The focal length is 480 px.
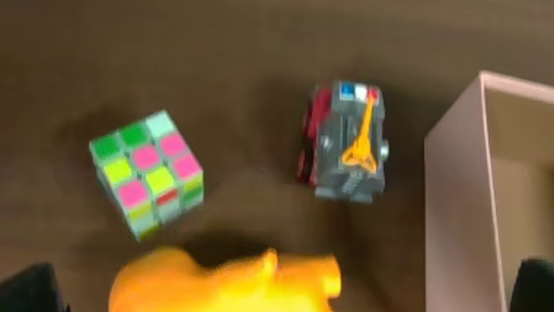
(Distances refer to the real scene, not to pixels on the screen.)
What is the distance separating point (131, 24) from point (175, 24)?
0.132 ft

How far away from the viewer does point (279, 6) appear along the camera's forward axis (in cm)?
48.0

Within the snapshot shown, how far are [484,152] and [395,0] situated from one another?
269mm

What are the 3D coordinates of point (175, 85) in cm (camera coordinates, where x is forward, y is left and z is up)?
(41.6, 8.9, 6.3)

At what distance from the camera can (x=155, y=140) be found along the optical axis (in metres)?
0.32

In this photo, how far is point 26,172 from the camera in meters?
0.36

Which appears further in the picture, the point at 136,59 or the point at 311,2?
the point at 311,2

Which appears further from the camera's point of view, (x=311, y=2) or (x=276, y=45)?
(x=311, y=2)

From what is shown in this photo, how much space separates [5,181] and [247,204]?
0.18 metres

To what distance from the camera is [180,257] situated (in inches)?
11.78

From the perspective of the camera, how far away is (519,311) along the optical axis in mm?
95

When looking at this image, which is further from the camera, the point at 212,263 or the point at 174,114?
the point at 174,114

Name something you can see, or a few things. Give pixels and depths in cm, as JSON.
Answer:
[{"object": "orange toy", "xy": [226, 311], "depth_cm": 27.5}]

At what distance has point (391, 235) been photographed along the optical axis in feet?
1.24

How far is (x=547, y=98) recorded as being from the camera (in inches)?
13.45

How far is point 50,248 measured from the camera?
33.7cm

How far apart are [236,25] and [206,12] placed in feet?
0.11

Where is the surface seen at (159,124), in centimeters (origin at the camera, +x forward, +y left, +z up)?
(33.0, 8.1, 2.2)
